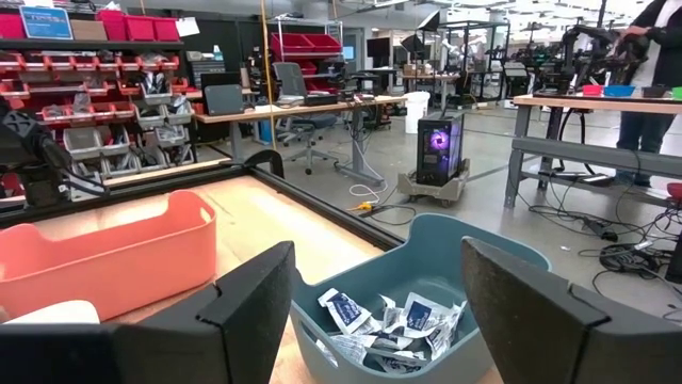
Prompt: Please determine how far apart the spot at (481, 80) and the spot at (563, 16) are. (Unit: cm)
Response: 130.1 cm

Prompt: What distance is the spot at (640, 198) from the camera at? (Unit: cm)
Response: 233.0 cm

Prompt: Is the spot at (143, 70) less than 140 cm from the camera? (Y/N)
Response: N

